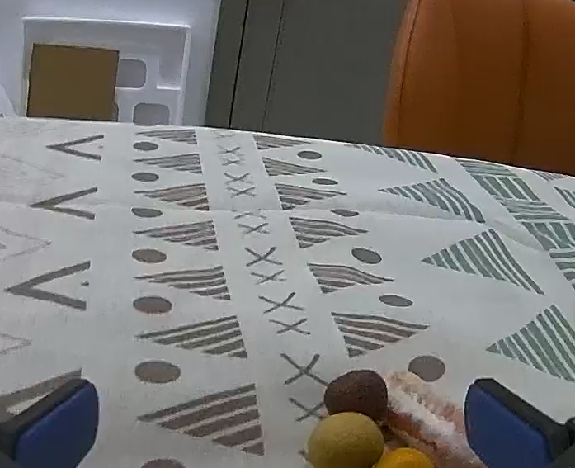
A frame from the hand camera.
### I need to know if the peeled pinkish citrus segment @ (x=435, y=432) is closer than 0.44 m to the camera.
Yes.

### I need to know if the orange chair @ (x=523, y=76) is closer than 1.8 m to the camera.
Yes.

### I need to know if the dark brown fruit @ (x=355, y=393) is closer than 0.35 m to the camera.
Yes.

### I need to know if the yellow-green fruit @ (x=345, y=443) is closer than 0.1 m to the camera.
No.

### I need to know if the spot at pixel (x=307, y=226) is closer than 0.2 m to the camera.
No.

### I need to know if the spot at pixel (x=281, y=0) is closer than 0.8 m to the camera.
No.

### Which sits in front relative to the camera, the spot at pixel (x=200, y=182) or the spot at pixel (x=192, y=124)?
The spot at pixel (x=200, y=182).

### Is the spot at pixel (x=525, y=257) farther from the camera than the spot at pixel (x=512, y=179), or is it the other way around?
The spot at pixel (x=512, y=179).

